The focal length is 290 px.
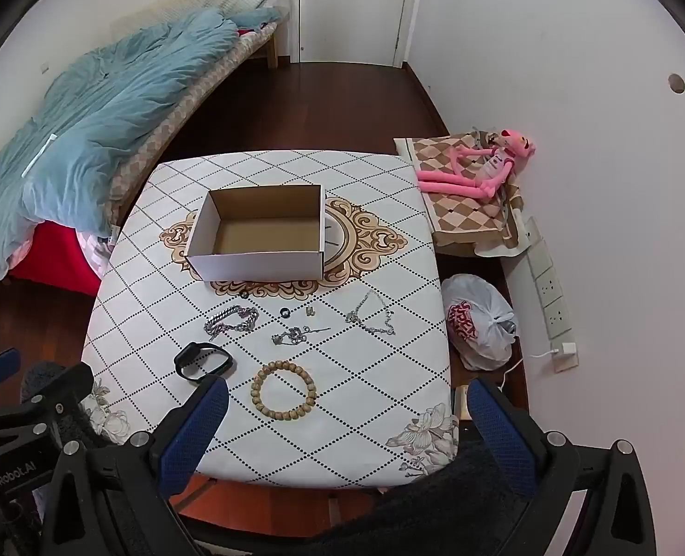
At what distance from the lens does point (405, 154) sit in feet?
2.982

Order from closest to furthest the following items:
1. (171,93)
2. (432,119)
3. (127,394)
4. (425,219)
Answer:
(127,394) < (425,219) < (171,93) < (432,119)

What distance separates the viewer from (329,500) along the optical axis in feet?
1.834

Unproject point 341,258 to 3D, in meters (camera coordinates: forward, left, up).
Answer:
(0.417, 0.002, 0.028)

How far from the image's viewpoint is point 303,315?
0.371 metres

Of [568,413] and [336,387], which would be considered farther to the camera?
[568,413]

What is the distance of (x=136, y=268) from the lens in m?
0.391

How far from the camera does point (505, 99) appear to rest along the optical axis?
0.737 metres

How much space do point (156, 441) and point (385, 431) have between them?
0.977 ft

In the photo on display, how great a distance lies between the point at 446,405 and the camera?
319 mm

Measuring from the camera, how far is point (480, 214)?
785mm

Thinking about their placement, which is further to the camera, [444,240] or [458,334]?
[444,240]

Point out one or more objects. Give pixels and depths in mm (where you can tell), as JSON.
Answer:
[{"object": "thin silver chain", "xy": [372, 317]}, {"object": "table", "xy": [141, 305], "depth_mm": 360}, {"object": "pink plush toy", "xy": [499, 164], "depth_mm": 720}, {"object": "wooden bead bracelet", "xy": [284, 395]}, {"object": "white plastic bag", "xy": [481, 324], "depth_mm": 658}, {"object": "silver chain bracelet", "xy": [231, 323]}]

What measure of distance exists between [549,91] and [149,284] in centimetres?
104.2

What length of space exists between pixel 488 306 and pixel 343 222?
0.502 meters

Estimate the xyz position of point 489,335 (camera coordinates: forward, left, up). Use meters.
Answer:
(0.662, -0.383, -0.145)

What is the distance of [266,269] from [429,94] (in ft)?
5.800

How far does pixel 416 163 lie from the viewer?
87.6 centimetres
